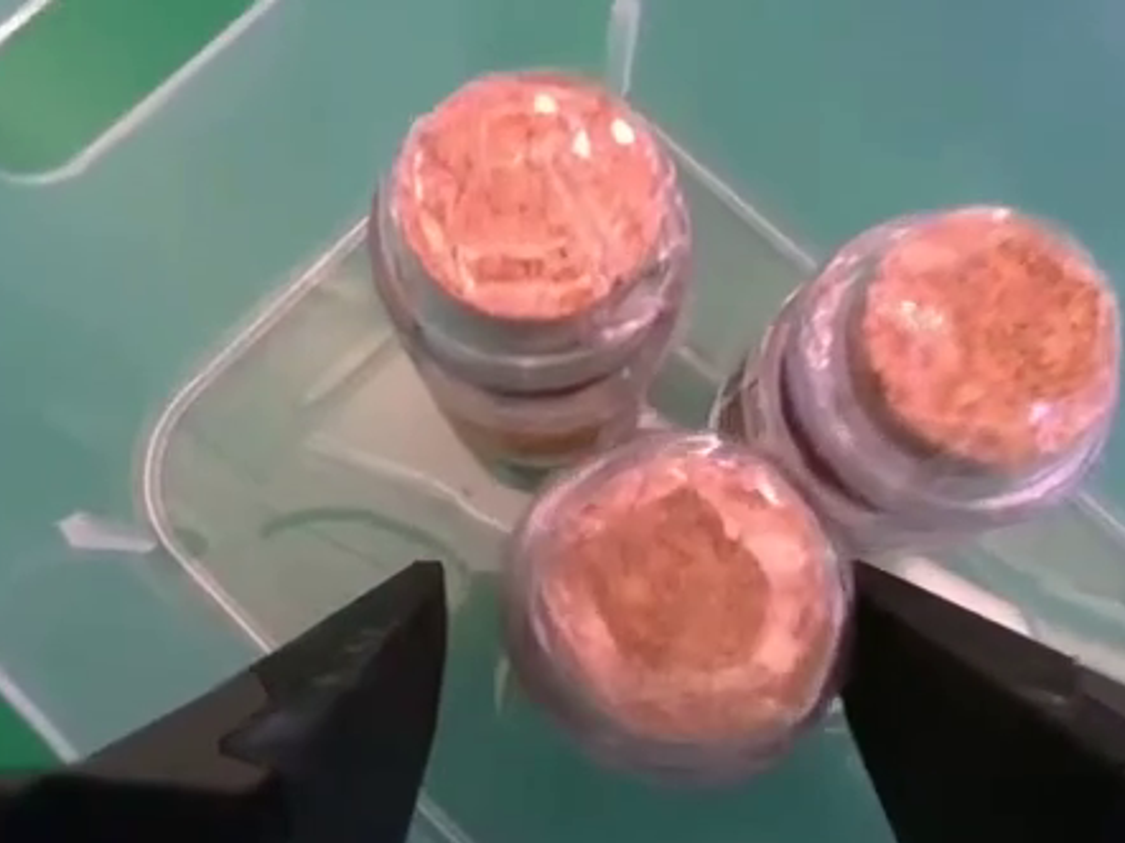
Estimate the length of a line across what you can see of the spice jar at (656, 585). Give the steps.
Real size: about 3.6 cm
Edges: (553, 482), (800, 729)
Size in pixels = sqrt((800 - 553)^2 + (729 - 482)^2) = 349 px
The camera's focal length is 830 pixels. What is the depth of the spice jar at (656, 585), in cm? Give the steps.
Depth = focal length * real size / size in pixels = 830 * 3.6 / 349 = 8.6 cm
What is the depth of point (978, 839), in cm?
7.5
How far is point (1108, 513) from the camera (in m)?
0.146
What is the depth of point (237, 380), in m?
0.156
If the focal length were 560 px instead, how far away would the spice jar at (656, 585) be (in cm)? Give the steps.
Depth = focal length * real size / size in pixels = 560 * 3.6 / 349 = 5.8 cm
